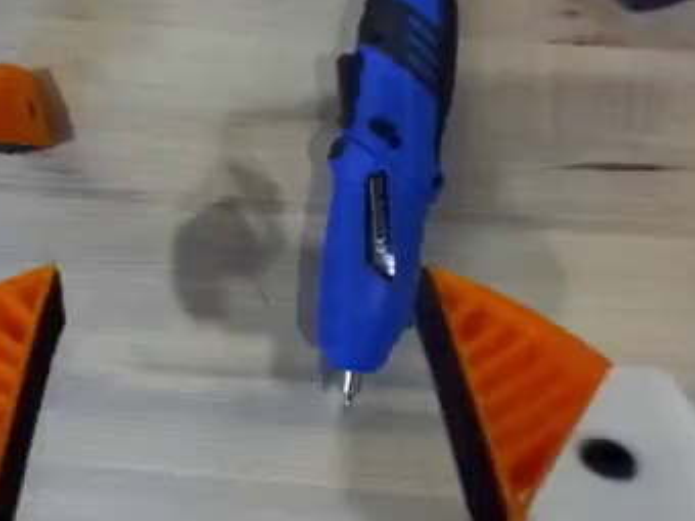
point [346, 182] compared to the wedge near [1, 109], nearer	The wedge near [1, 109].
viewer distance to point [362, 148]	345 mm.
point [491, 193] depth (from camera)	392 mm.
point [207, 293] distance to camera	386 mm.
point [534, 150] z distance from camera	391 mm.
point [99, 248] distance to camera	378 mm.
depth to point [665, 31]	389 mm.
